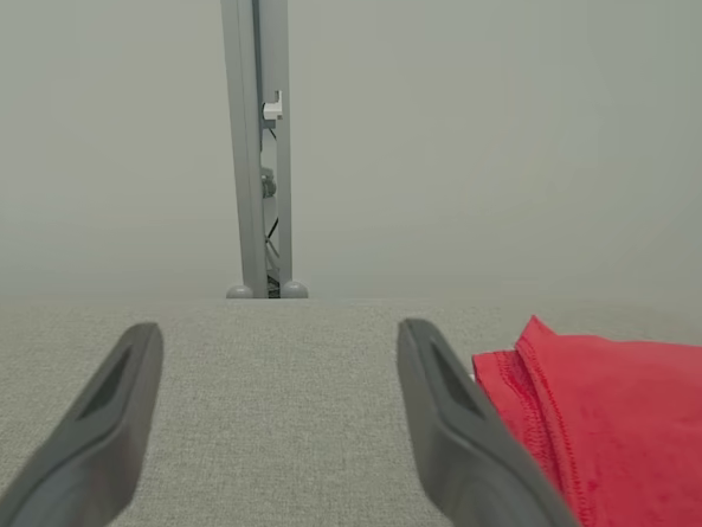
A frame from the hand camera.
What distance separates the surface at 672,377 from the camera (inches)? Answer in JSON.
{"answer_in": 12.0}
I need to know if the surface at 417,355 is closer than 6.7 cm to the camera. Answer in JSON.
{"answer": false}
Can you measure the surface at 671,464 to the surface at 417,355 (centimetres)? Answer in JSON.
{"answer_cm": 22.1}
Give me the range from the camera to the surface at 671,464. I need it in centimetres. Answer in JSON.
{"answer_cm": 26.7}
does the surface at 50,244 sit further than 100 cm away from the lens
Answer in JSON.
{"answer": false}
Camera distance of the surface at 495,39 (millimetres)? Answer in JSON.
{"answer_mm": 712}
